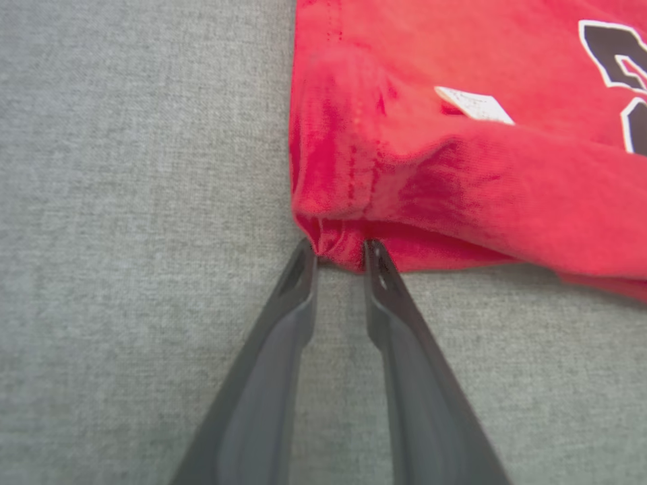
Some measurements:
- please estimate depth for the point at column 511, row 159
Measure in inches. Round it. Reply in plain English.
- Around 3 inches.
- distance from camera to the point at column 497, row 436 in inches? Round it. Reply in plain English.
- I'd say 4 inches.
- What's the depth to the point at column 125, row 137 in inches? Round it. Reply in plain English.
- That's 4 inches.
